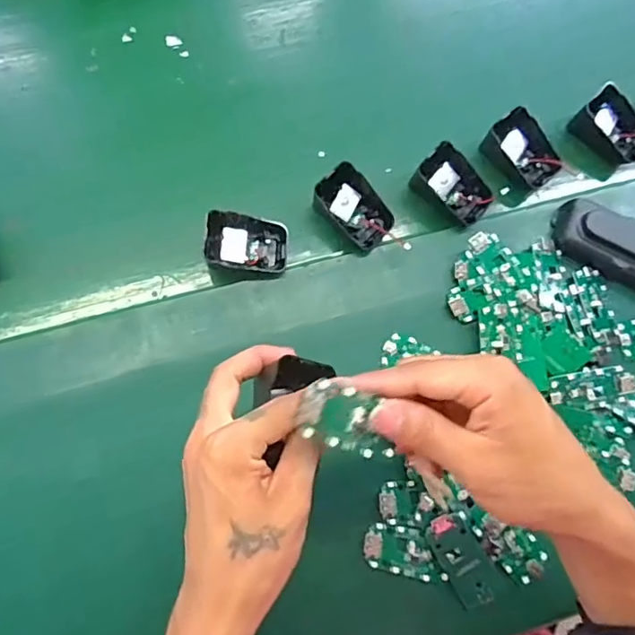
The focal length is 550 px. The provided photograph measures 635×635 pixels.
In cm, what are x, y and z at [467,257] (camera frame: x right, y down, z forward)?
(12.2, -5.1, 45.8)

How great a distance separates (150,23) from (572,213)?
0.435 metres

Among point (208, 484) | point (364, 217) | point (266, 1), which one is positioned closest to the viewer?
point (208, 484)

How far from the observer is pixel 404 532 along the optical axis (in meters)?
0.420

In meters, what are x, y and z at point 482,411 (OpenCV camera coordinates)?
(0.081, 0.045, 0.287)

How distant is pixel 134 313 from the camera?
43.2 centimetres

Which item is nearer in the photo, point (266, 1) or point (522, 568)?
point (522, 568)

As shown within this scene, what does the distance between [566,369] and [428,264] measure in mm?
135

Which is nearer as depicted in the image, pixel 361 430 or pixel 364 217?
pixel 361 430

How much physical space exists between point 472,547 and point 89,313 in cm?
33.6

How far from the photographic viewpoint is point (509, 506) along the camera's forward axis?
0.941 ft

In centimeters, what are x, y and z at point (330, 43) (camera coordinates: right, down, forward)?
(1.3, -28.1, 53.9)

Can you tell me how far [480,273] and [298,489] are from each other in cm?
24.8

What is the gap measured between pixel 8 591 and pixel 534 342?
41.8cm

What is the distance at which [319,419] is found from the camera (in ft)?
0.947

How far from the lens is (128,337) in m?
0.428

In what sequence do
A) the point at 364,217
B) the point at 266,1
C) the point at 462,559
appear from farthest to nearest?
the point at 266,1, the point at 364,217, the point at 462,559

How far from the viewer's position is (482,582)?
1.362 ft

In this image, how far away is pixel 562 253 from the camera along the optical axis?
1.563 ft

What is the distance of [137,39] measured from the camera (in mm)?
511

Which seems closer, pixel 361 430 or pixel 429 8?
pixel 361 430

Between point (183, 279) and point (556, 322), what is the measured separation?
304 millimetres

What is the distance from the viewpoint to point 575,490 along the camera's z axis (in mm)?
284
